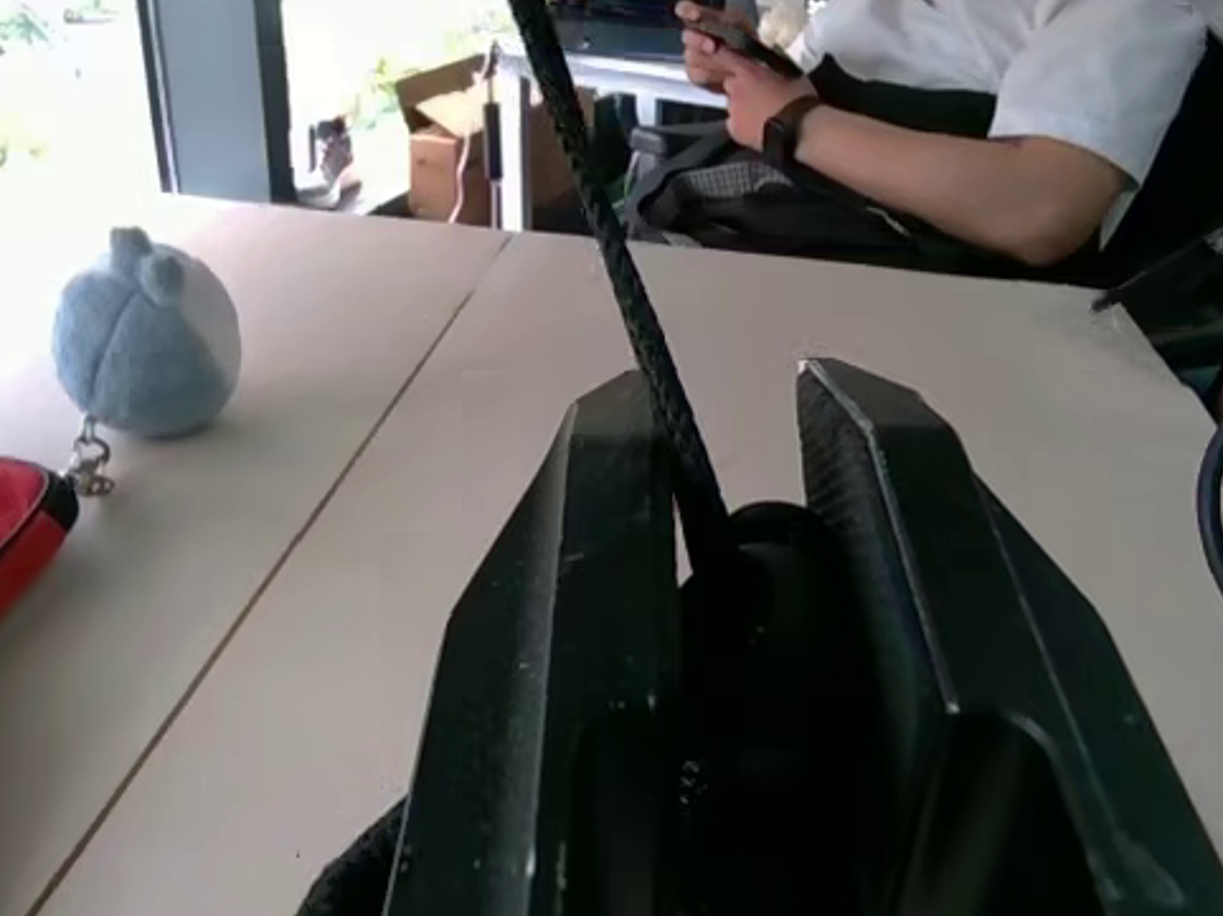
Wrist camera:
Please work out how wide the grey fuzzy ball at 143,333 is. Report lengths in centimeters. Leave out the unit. 6.9
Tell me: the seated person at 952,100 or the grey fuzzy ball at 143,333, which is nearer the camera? grey fuzzy ball
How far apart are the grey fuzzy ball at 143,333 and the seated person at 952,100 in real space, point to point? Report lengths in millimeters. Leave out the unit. 718
